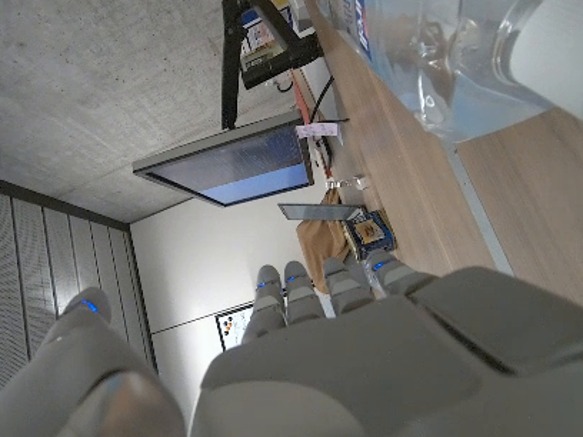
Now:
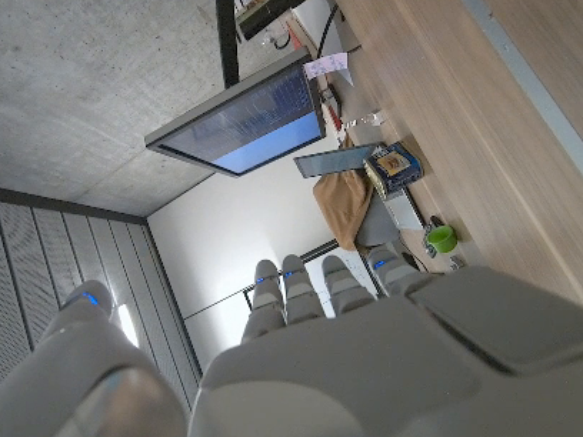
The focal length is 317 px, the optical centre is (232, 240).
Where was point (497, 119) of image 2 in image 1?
[455, 237]
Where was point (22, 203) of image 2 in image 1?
[2, 192]
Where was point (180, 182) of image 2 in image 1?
[169, 196]
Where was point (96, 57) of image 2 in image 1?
[101, 67]
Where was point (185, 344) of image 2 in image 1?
[148, 360]
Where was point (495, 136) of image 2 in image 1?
[452, 249]
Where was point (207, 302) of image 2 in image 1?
[179, 319]
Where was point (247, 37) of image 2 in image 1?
[248, 87]
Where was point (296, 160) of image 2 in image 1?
[281, 206]
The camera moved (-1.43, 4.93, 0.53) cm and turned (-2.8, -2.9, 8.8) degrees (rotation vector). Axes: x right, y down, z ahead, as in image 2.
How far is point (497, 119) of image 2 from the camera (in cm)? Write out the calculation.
Same point in image 1: (455, 237)
Lens distortion: small, but non-square pixels can throw off triangulation
Estimated depth ≈ 28.7 cm
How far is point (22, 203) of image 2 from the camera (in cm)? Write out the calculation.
Same point in image 1: (2, 192)
Lens distortion: small
Without the rotation = (2, 192) rotated by (2.8, 2.9, -8.8) degrees = (19, 212)
Parallax in y = 212 - 203 = 9 px, too small to triangulate
Estimated depth ≈ 172.0 cm
